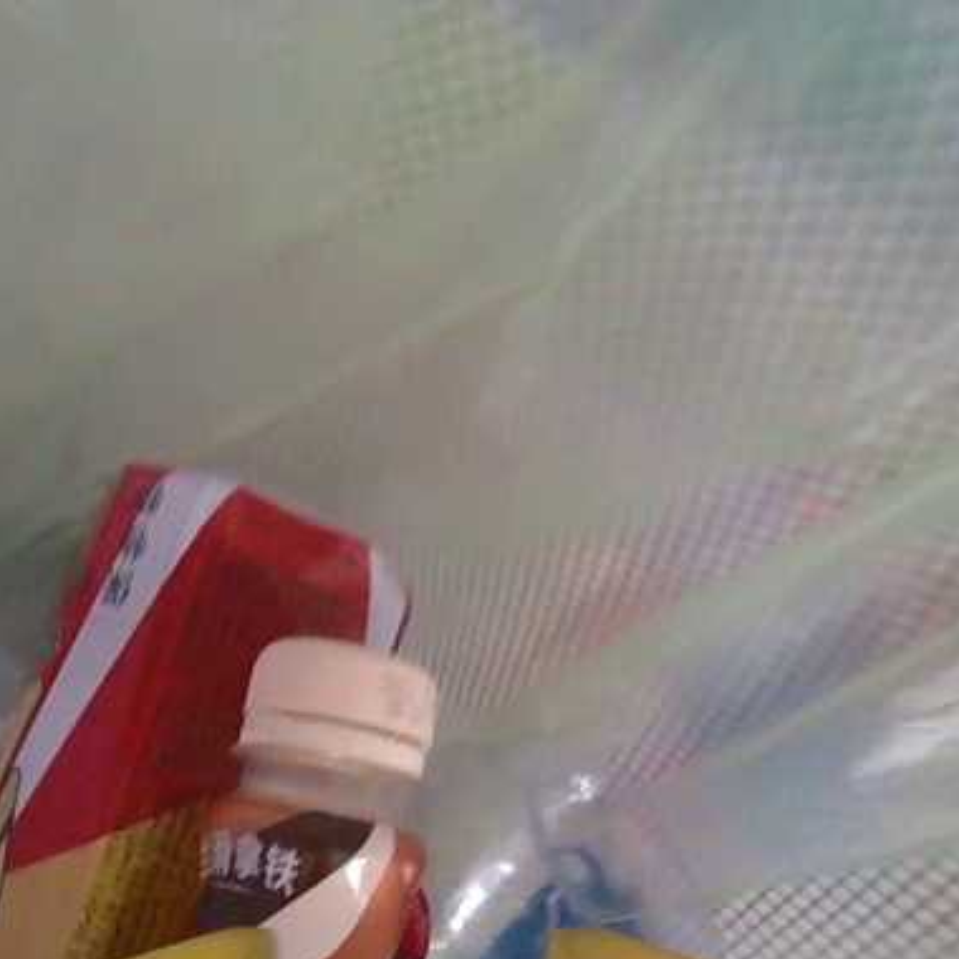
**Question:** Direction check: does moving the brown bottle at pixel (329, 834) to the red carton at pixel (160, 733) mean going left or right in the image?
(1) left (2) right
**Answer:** 1

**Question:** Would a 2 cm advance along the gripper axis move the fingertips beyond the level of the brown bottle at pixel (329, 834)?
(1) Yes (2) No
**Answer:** 2

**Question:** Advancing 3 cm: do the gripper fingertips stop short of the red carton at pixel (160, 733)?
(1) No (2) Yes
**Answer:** 2

